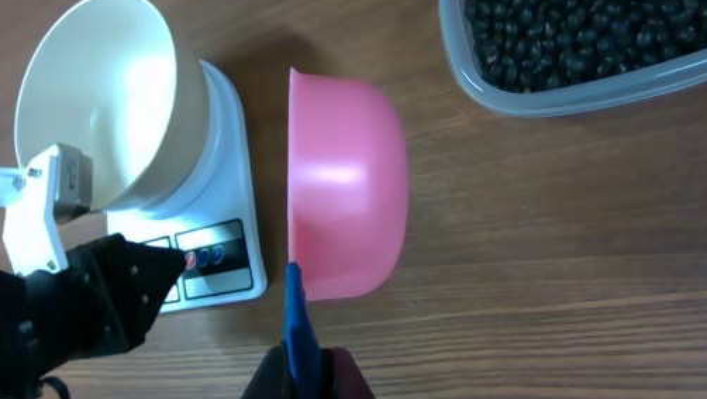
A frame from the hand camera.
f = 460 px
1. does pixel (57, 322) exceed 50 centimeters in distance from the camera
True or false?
false
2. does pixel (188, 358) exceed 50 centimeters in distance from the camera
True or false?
false
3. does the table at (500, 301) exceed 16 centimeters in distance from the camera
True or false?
true
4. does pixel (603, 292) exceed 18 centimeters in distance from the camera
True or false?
true
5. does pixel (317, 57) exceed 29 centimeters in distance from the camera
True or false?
true
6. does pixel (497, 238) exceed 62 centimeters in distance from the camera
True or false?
false
